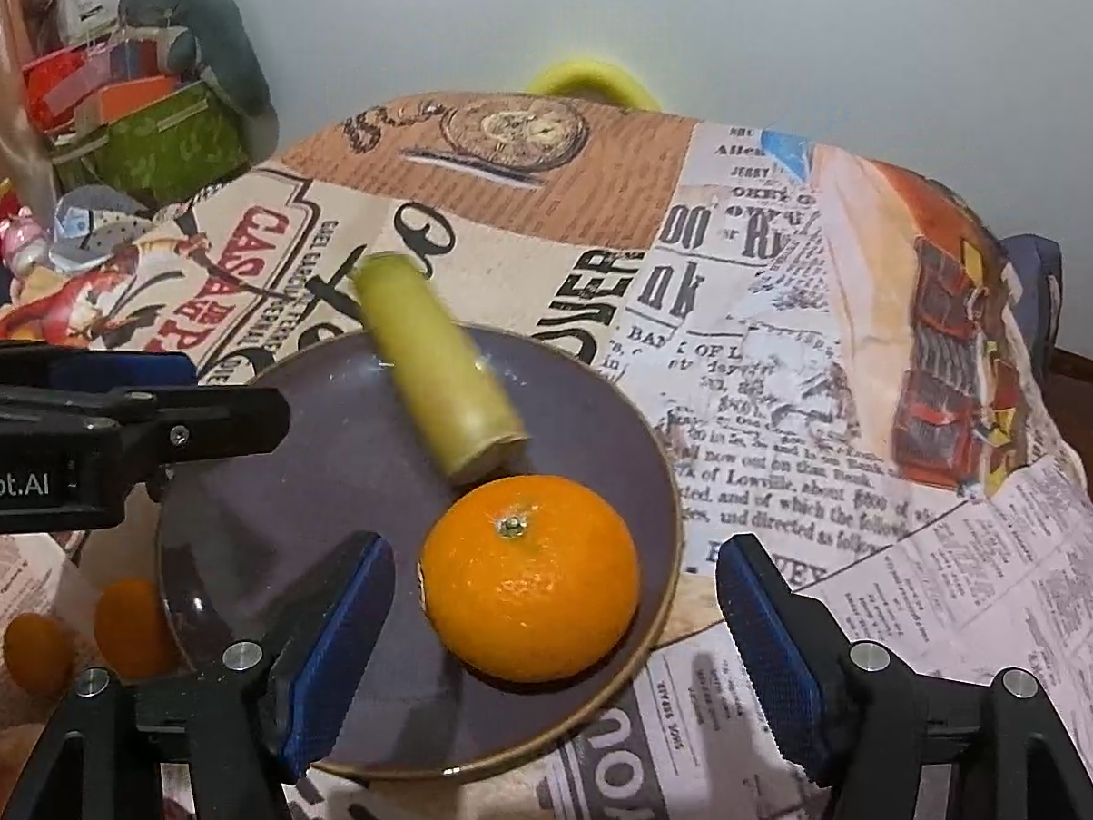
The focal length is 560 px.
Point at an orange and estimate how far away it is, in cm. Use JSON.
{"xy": [530, 568], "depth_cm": 14.2}
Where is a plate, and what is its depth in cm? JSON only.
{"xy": [242, 527], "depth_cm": 18.7}
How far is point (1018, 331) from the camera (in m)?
0.345
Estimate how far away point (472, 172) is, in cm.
41.3
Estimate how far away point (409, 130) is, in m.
0.434
